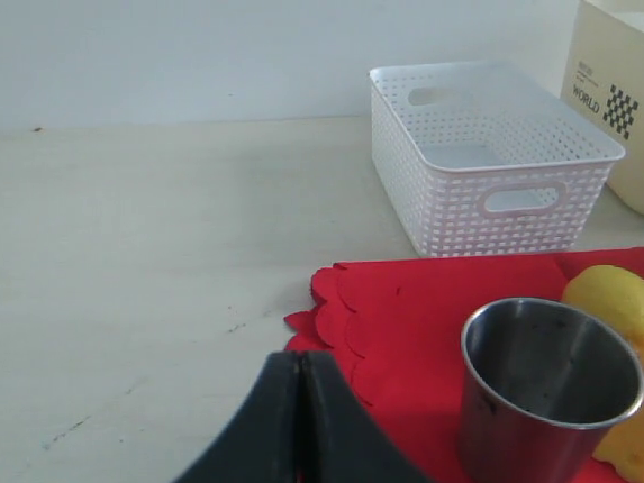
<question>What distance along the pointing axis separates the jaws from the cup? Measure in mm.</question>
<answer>147 mm from the fingertips.</answer>
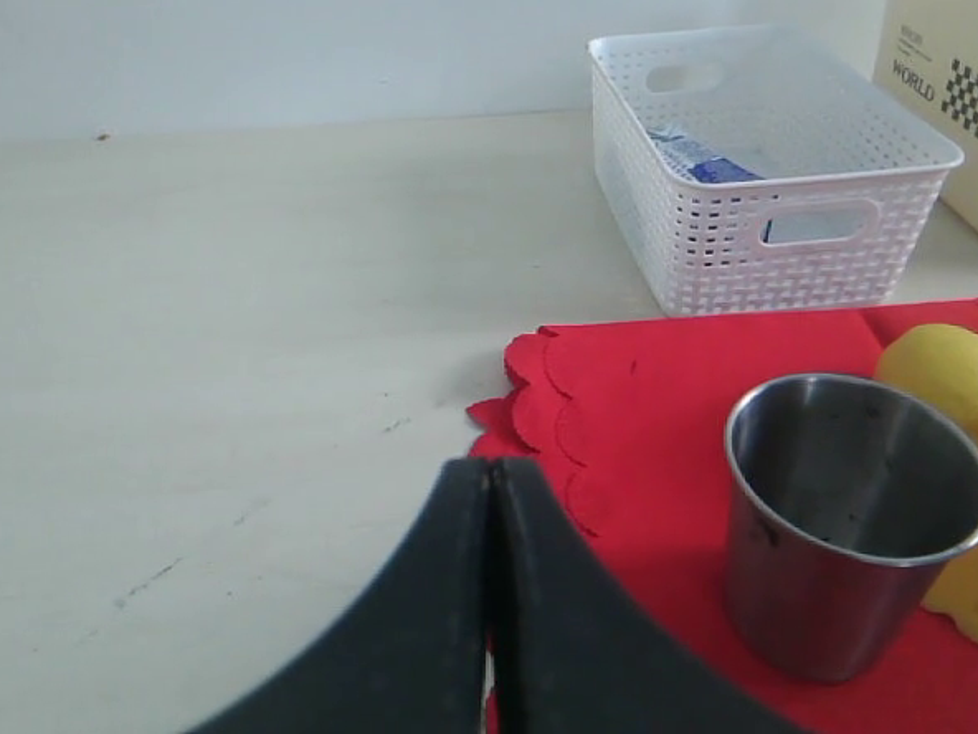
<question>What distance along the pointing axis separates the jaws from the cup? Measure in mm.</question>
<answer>147 mm from the fingertips.</answer>
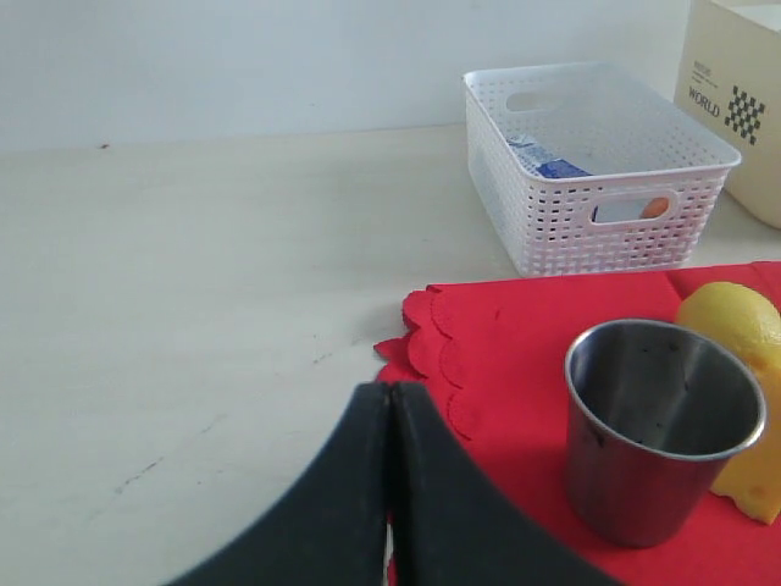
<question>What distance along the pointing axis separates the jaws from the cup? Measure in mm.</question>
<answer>148 mm from the fingertips.</answer>
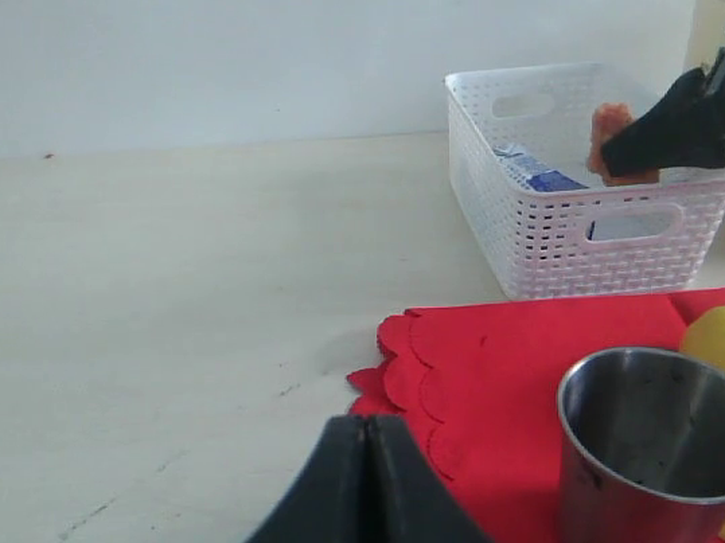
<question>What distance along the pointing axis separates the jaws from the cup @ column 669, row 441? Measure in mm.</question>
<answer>147 mm from the fingertips.</answer>
